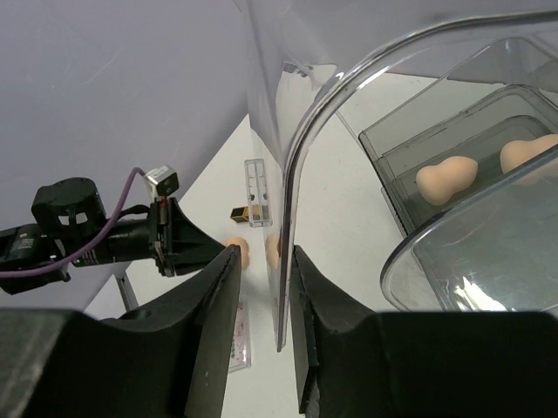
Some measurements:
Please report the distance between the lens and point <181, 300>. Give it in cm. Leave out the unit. 8.5
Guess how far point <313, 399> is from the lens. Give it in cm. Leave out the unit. 7.2
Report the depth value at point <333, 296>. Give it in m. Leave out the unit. 0.090
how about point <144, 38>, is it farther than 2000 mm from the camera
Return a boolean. False
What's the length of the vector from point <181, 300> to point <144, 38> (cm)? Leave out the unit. 81.9
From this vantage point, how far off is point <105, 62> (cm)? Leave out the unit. 72.2
